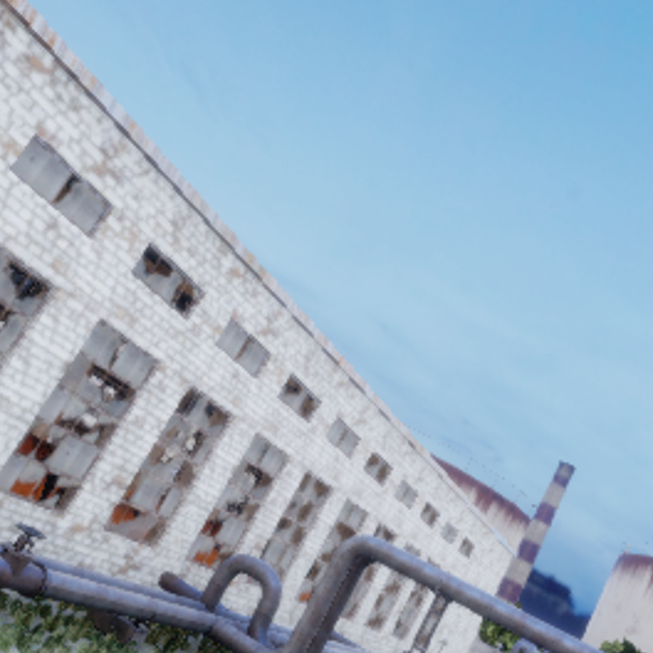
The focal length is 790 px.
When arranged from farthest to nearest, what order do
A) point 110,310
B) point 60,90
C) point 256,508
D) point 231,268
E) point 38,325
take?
1. point 256,508
2. point 231,268
3. point 110,310
4. point 38,325
5. point 60,90

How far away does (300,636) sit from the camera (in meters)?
21.4

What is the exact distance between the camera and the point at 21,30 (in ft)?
59.3

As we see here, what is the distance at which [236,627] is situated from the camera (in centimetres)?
2362

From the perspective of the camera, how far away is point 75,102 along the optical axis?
1956cm

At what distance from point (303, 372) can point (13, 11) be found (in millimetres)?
16246

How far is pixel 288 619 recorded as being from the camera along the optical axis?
35.3m

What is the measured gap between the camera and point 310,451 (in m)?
32.5

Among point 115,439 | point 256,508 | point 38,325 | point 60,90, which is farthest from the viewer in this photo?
point 256,508

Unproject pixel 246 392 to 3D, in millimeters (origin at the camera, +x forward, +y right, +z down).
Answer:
(27958, -2688, 2386)

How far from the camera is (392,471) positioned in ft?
129

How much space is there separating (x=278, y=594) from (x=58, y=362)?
9176 millimetres

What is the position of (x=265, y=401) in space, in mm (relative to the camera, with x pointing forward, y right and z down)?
(29067, -2087, 2847)

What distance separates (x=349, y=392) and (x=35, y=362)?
609 inches

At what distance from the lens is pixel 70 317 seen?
21215 mm

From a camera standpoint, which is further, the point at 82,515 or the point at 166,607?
the point at 82,515

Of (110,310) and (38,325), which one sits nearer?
(38,325)

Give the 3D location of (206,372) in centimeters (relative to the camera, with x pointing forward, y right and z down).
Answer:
(2600, -375, 157)

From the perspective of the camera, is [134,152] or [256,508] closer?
[134,152]

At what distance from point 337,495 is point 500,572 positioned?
31212 mm

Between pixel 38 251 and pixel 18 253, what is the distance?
0.51m

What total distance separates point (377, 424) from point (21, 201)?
21053 mm

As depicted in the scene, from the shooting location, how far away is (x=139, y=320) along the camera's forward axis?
910 inches
